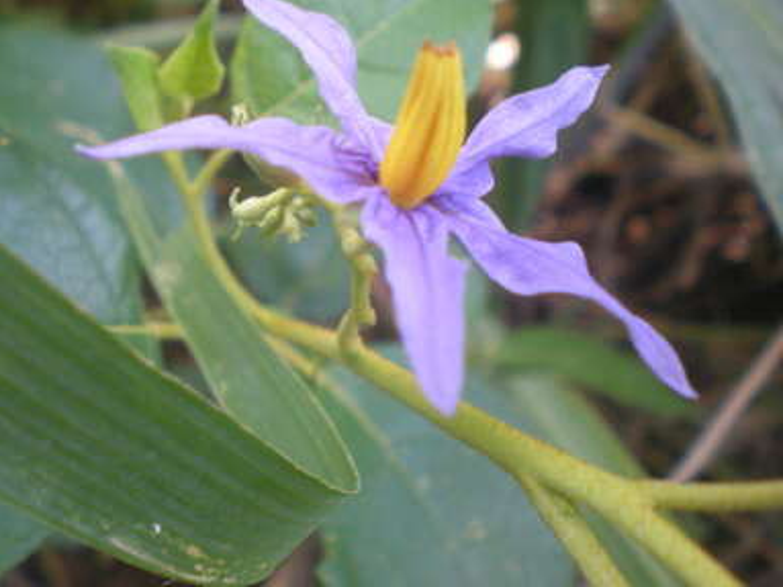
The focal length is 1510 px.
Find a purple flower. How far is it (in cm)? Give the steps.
Pixel: (422, 185)
Edges: (244, 1), (692, 393)
Apparent size = sqrt((692 - 244)^2 + (393 - 1)^2) = 595 px
Actual size: about 2.9 cm
Depth = focal length * actual size / apparent size = 1510 * 2.9 / 595 = 7.4 cm
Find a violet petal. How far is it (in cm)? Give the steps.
Pixel: (266, 144)
Edges: (78, 146), (375, 166)
Apparent size = sqrt((375 - 78)^2 + (166 - 146)^2) = 298 px
Actual size: about 1.4 cm
Depth = focal length * actual size / apparent size = 1510 * 1.4 / 298 = 7.1 cm
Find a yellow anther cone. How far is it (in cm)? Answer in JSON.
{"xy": [426, 127], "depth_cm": 7.4}
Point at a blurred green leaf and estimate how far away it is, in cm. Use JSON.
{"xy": [371, 7], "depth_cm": 10.1}
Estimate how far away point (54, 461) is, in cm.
6.9
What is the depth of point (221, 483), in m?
0.07
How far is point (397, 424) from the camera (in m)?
0.11
